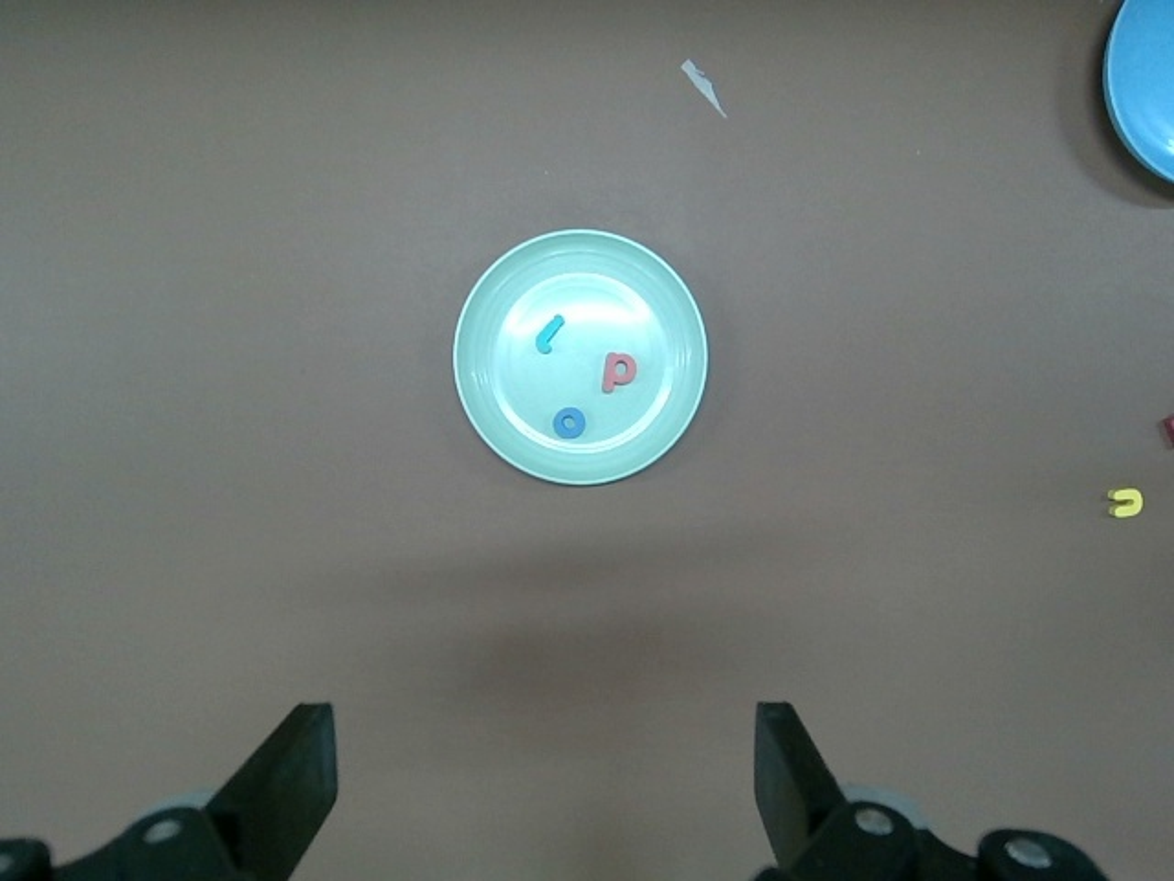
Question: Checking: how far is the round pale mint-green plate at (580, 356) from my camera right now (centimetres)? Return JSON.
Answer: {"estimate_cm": 57.2}

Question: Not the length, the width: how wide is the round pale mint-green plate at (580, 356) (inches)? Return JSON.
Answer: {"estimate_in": 7.8}

